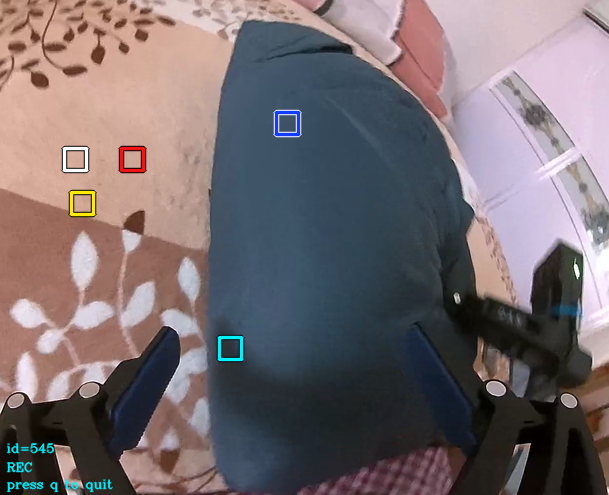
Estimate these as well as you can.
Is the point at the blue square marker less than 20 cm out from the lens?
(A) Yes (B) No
A
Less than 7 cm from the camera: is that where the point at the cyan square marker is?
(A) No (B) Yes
A
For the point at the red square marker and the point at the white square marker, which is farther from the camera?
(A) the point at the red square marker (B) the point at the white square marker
A
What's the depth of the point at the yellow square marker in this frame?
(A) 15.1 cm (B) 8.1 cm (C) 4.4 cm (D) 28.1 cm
A
